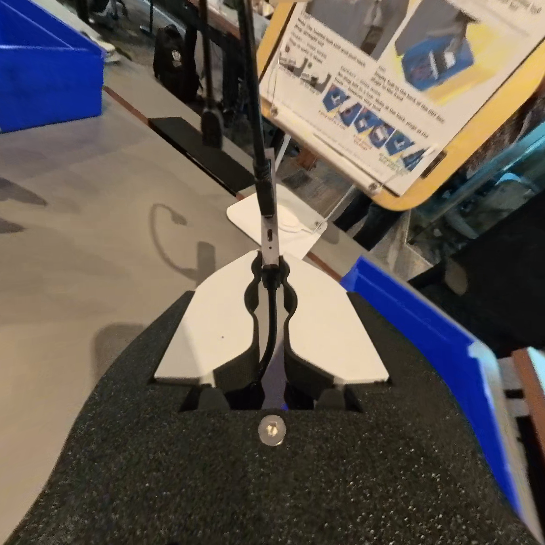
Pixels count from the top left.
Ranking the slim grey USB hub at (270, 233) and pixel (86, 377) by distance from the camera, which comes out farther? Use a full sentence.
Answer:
As for the slim grey USB hub at (270, 233) and pixel (86, 377), the farther away is pixel (86, 377).
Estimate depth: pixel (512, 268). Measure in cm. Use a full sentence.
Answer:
Seen from the camera, pixel (512, 268) lies at a depth of 84.1 cm.
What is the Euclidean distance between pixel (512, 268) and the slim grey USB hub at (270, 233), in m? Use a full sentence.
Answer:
distance from pixel (512, 268) to the slim grey USB hub at (270, 233) is roughly 1.129 m
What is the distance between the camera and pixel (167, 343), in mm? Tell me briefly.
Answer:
The range from the camera to pixel (167, 343) is 72 mm.
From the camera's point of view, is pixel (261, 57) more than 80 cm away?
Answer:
no
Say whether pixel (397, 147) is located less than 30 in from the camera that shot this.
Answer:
yes
